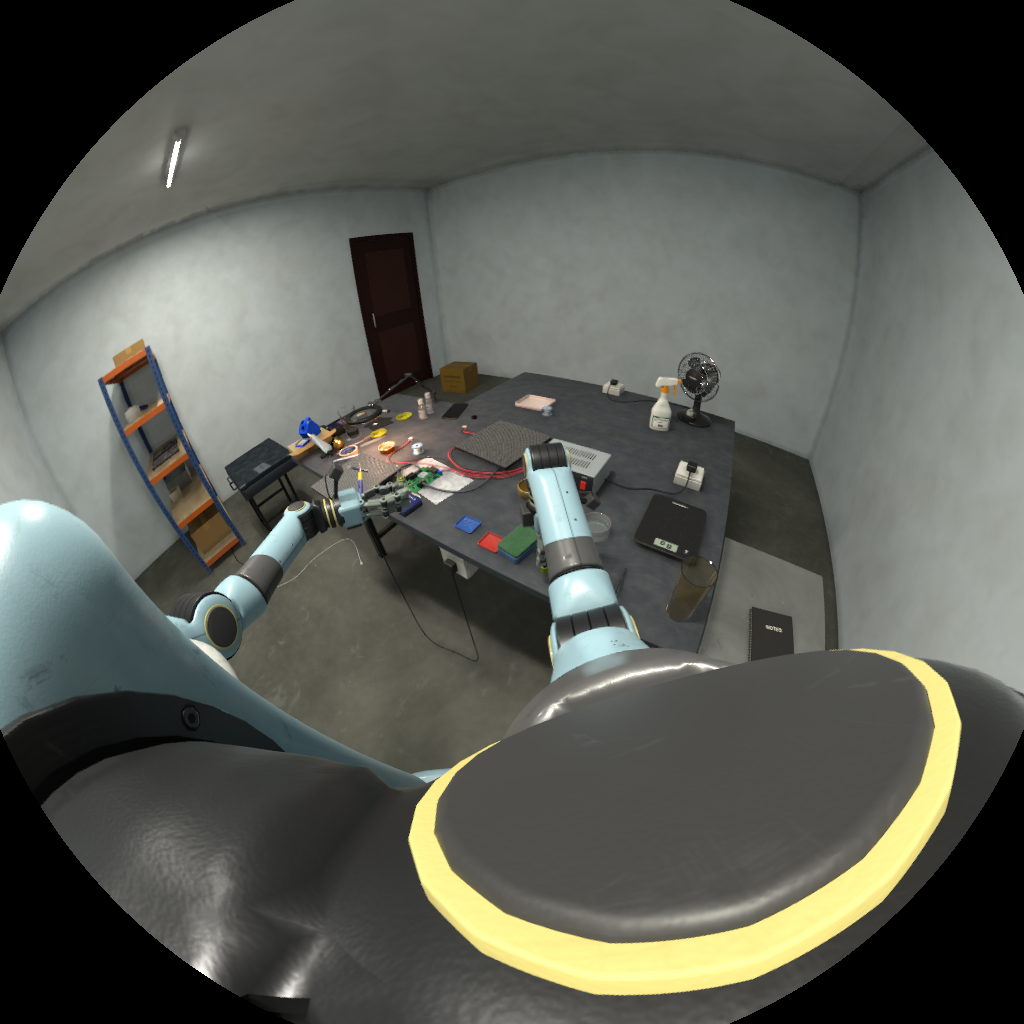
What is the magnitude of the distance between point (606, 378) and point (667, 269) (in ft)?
4.486

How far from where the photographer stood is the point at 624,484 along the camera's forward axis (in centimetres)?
98.2

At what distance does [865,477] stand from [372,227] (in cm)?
496.0

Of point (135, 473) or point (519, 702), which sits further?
point (135, 473)

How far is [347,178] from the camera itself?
178.2 centimetres

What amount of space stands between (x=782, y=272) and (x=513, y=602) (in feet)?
10.915

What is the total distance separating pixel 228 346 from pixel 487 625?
318.5 centimetres

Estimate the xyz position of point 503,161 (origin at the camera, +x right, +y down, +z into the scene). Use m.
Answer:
(-0.087, -3.589, 2.080)

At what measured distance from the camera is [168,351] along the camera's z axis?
1.488m

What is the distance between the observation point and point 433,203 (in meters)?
2.865

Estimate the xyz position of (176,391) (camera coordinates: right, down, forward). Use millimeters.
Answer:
(-2870, -1031, 1696)

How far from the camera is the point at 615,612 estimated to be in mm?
323

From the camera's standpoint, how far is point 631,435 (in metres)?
1.214

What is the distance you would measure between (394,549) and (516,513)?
1209 millimetres

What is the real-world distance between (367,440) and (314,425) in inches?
11.35

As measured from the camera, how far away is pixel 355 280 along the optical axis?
9.036 feet

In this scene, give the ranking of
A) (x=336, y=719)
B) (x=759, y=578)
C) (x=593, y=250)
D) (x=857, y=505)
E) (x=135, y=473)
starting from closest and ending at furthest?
1. (x=759, y=578)
2. (x=336, y=719)
3. (x=857, y=505)
4. (x=135, y=473)
5. (x=593, y=250)

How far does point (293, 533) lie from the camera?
52.1 cm

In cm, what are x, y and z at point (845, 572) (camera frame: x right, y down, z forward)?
(199.4, 36.2, 127.0)

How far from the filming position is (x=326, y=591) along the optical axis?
164.5 centimetres

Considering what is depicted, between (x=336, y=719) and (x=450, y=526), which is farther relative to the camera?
(x=336, y=719)

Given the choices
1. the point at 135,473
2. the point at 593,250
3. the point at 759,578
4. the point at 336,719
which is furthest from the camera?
the point at 593,250
